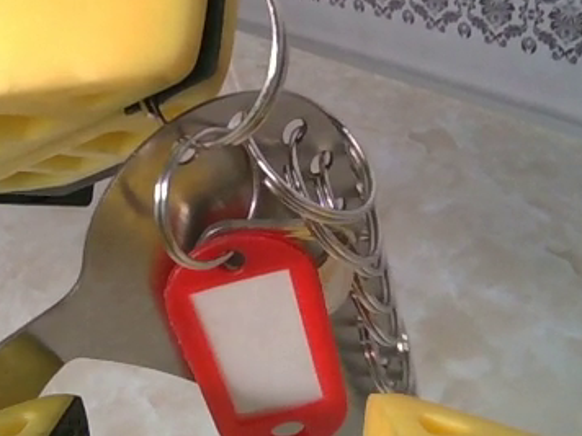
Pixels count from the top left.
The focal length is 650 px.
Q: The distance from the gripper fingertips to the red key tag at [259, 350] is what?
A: 12 mm
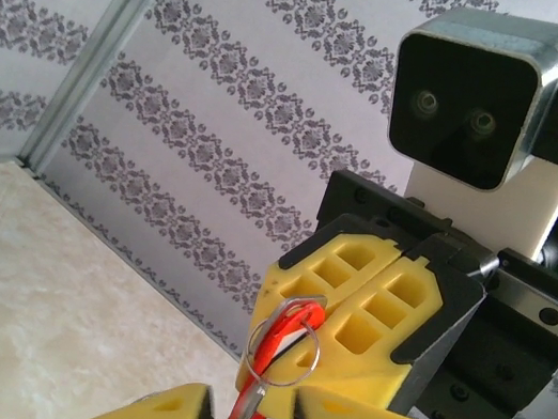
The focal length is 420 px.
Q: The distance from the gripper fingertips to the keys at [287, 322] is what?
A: 23 mm
